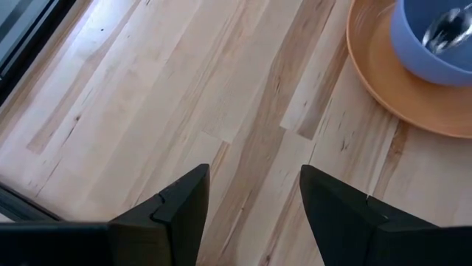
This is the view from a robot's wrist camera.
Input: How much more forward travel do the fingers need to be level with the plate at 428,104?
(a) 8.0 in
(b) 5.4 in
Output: (a)
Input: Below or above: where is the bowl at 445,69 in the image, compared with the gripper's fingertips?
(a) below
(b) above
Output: (b)
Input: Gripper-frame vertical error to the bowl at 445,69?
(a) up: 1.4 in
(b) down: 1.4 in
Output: (a)
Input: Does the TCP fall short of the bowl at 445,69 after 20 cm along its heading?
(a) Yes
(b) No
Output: (b)
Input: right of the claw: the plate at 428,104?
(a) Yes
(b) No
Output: (a)
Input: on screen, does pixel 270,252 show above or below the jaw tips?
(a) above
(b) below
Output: (b)
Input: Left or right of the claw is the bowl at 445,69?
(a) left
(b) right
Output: (b)
